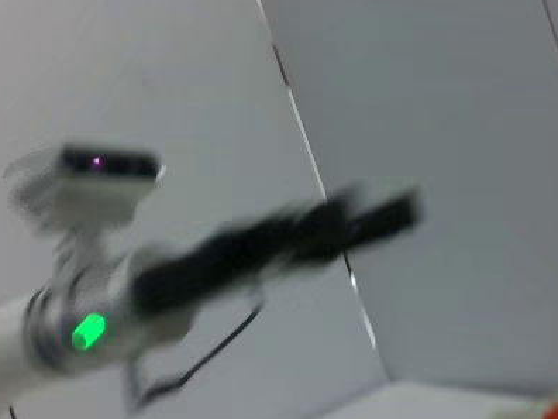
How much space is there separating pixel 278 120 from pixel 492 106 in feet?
1.090

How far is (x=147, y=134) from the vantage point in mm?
948

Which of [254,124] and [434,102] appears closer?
[434,102]

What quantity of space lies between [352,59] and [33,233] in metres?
0.376

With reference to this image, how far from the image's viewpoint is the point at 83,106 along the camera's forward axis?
36.19 inches

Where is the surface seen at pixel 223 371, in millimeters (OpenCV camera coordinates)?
(-62, 181, 959)

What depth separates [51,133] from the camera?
90.2 cm

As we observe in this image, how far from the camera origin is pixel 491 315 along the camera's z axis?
0.841 meters

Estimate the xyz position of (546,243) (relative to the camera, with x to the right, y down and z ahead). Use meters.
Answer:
(0.237, 0.030, 0.745)

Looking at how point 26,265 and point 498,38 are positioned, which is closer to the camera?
point 498,38

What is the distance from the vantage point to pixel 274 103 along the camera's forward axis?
1023 millimetres

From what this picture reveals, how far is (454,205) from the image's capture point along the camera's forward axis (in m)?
0.838

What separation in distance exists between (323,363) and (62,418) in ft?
0.990

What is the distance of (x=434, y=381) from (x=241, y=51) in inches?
17.46

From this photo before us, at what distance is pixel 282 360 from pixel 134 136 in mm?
306

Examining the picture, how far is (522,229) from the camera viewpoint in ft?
2.515

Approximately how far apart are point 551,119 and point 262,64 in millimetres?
419

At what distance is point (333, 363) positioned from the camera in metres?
1.020

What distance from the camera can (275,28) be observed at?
102.5 centimetres

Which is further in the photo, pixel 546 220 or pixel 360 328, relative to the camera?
pixel 360 328

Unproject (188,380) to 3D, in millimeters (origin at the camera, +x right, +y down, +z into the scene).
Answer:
(-98, 186, 940)
